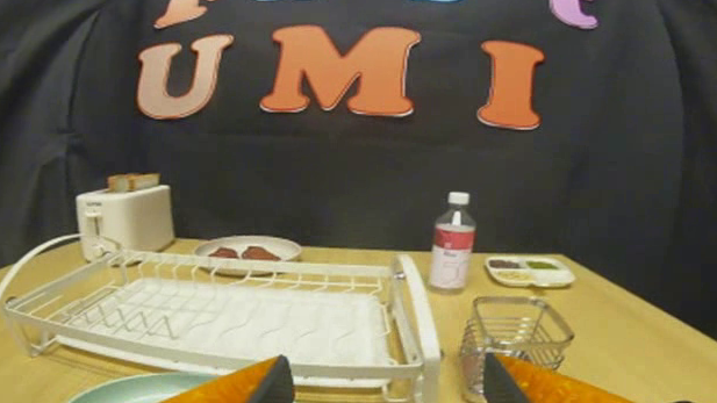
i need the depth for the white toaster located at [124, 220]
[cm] ~57.8 cm
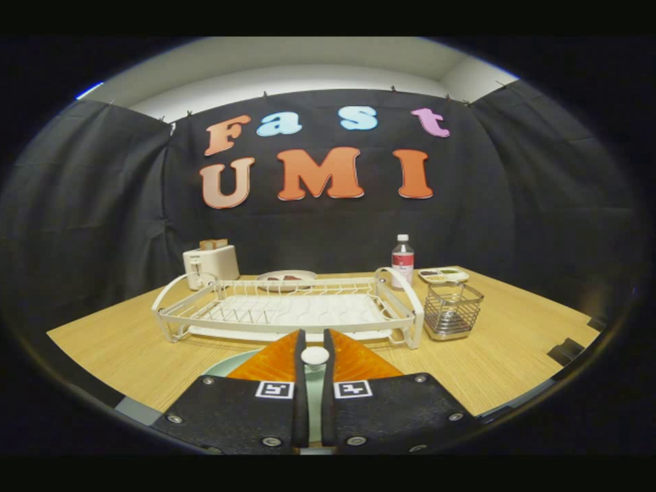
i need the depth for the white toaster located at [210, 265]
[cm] ~61.0 cm
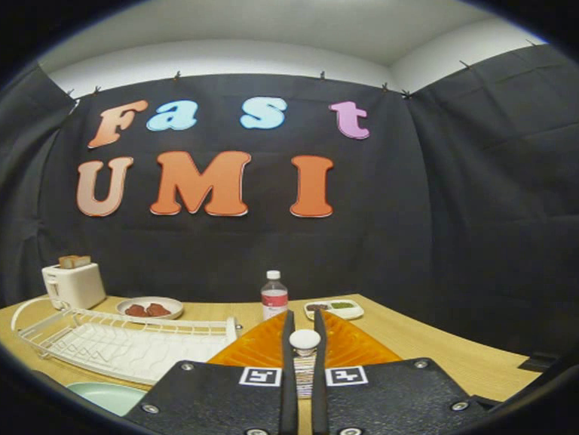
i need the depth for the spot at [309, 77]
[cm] ~93.6 cm
